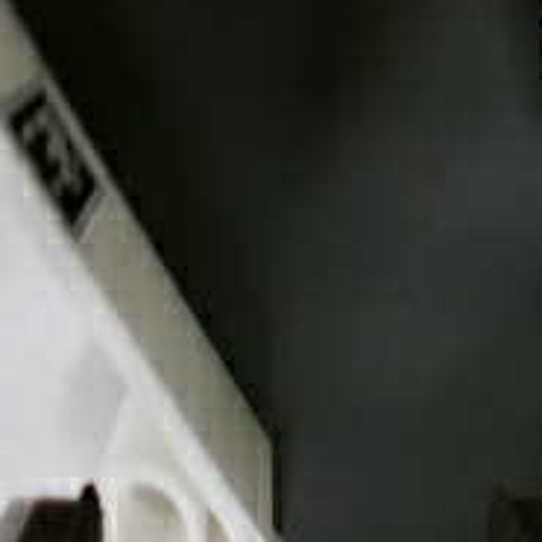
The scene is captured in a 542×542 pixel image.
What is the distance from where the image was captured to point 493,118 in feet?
0.455

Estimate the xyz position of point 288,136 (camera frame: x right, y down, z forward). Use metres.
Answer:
(0.005, -0.022, 0.137)

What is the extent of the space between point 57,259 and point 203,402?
46 mm

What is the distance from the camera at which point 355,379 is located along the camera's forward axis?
15.6 centimetres

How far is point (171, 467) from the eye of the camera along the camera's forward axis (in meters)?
0.130

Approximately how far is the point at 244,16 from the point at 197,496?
7.8 centimetres

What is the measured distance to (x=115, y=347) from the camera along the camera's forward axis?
11.5 cm

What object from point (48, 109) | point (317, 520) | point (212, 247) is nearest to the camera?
point (48, 109)

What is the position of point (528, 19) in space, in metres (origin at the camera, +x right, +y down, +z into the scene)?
(0.073, -0.040, 0.133)

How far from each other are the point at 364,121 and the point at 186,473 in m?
0.077

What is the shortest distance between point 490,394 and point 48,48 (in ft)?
0.498

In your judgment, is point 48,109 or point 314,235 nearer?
point 48,109

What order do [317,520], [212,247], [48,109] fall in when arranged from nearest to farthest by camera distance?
[48,109] → [212,247] → [317,520]

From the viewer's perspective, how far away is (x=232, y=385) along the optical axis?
15.2 cm

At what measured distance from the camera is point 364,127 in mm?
138

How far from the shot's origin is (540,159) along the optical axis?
14.2 centimetres

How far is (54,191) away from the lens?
11.2 centimetres

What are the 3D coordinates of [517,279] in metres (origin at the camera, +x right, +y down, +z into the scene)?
(0.079, 0.002, 0.150)

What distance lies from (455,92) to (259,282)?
0.217 feet

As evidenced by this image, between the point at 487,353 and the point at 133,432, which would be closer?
the point at 133,432

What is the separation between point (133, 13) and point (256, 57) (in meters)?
0.035

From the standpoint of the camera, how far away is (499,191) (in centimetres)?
14.3
